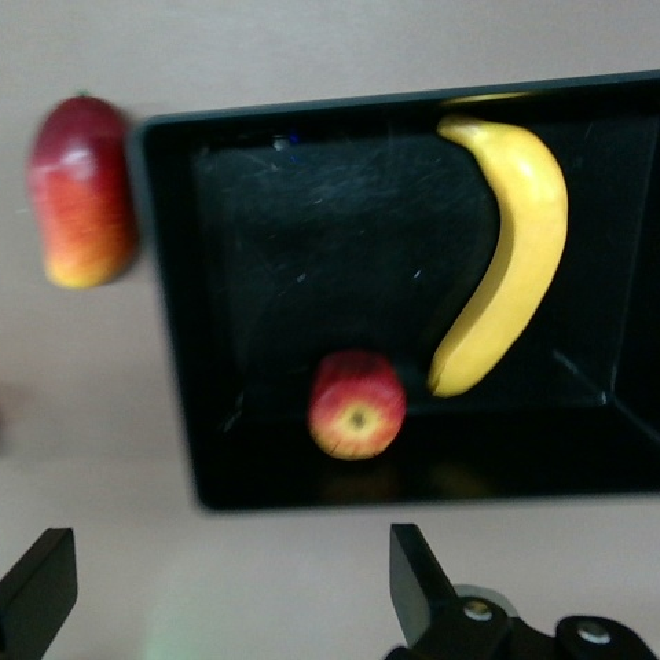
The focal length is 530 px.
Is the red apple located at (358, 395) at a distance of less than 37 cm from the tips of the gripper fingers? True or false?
True

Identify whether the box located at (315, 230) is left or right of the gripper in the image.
right

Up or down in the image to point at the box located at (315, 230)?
up

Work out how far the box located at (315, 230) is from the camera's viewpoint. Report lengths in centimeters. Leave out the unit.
37.0

